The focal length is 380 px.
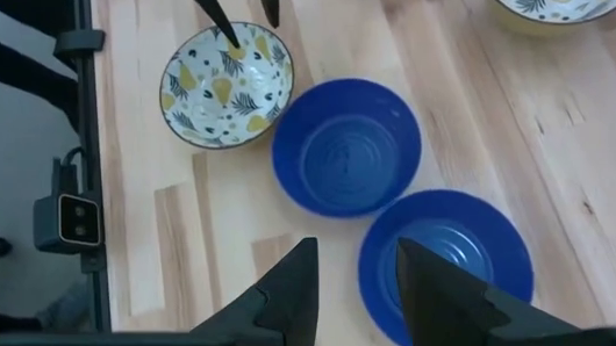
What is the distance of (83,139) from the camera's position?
0.402m

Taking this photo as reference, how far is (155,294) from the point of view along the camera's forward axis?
13.25 inches

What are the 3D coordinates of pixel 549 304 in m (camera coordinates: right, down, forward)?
(0.184, 0.101, 0.276)

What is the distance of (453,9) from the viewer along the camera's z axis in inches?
14.50

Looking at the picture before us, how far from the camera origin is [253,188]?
1.148 ft

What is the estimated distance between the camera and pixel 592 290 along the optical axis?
0.273 metres

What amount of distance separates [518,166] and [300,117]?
0.190m

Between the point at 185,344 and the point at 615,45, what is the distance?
1.406ft

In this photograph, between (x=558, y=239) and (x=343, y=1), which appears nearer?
(x=558, y=239)

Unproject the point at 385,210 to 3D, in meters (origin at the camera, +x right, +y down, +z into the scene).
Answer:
(0.059, 0.029, 0.283)

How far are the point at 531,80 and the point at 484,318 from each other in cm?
33.9

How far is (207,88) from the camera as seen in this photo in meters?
0.369

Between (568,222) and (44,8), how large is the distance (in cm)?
61.3

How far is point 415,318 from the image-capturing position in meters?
0.087

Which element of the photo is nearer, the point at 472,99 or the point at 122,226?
the point at 472,99

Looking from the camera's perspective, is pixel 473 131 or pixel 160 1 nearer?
pixel 473 131

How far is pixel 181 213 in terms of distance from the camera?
0.356m

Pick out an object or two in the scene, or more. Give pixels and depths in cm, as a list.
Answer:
- gripped bowl [228, 81]: 37.3 cm
